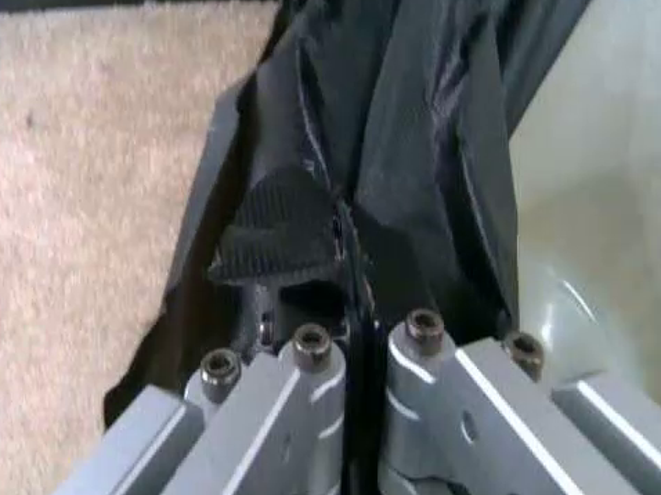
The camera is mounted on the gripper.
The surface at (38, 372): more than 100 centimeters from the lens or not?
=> no
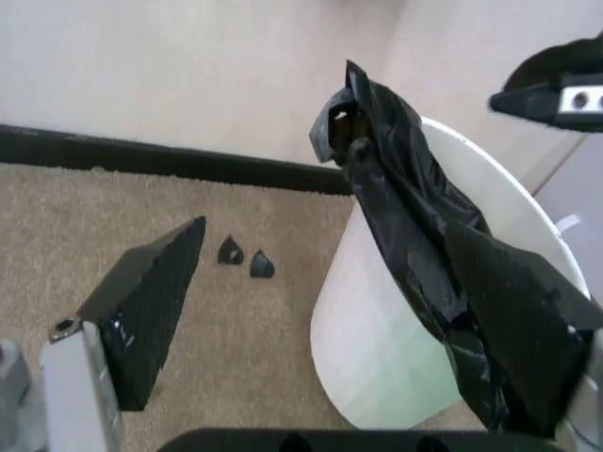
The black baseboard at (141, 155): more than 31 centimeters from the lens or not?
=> yes
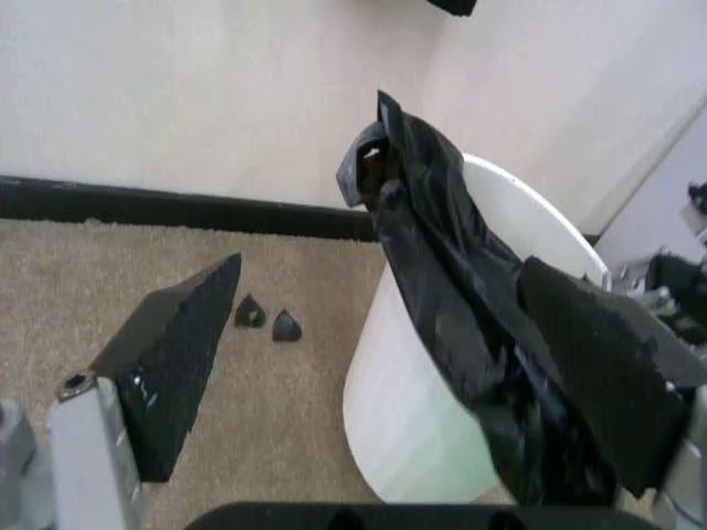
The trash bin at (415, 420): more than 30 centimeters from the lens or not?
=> yes
